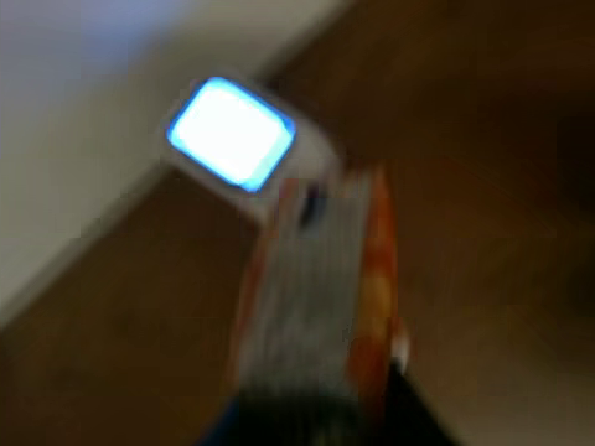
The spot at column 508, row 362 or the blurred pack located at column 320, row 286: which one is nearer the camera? The blurred pack located at column 320, row 286, I think.
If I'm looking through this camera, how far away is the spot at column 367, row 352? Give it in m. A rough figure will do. About 0.06m from the camera.
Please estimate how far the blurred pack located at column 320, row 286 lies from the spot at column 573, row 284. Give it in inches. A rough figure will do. I get 13in.
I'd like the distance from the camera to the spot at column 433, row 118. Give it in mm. Depth: 377mm.
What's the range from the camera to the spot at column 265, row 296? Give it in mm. Approximately 70mm.
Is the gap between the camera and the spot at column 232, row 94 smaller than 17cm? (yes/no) no
